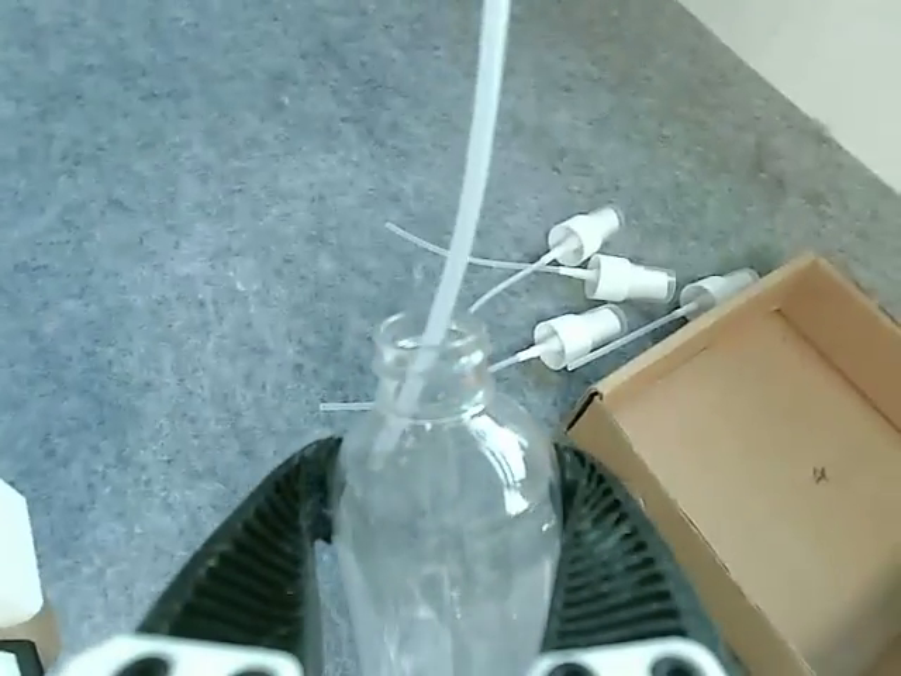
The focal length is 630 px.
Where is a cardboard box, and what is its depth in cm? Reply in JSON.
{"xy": [752, 428], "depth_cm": 30.0}
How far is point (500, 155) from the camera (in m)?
0.369
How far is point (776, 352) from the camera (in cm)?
32.4
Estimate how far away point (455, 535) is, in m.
0.118
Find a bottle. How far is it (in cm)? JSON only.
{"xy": [448, 521], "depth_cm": 11.7}
